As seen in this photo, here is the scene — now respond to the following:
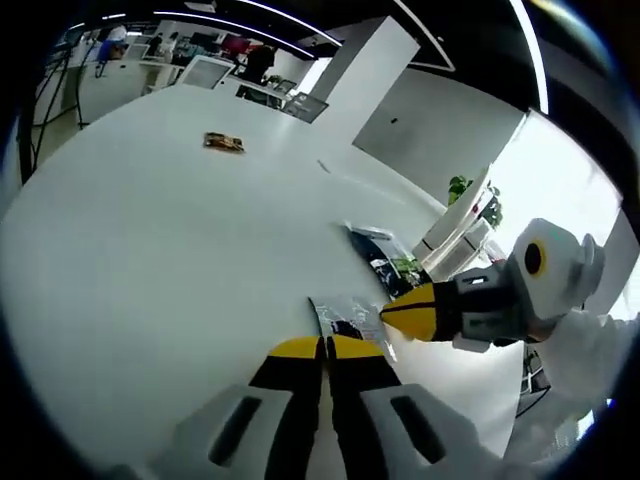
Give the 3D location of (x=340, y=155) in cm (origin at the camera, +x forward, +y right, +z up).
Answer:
(60.9, 5.0, 26.0)

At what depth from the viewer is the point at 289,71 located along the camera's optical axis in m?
4.71

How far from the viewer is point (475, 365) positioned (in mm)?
185

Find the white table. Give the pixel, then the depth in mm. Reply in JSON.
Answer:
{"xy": [150, 260], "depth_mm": 97}

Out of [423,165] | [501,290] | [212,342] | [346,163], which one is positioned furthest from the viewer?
[423,165]

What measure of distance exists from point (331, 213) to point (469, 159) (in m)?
2.74

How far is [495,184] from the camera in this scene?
1834mm

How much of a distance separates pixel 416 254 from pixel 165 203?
31.8 centimetres

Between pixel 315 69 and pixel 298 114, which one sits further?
pixel 315 69

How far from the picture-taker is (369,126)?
3322 millimetres

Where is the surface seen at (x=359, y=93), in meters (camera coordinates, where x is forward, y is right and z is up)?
(2.282, 0.470, 1.948)

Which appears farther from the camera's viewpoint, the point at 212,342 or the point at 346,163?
the point at 346,163

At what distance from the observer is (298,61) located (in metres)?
4.56

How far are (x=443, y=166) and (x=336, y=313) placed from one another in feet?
9.45

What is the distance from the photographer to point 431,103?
243.9 centimetres

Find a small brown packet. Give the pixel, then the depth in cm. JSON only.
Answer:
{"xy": [223, 143], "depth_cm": 25.7}

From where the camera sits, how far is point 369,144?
10.851 feet

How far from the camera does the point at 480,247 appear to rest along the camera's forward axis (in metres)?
0.24

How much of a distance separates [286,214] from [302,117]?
2.01 m
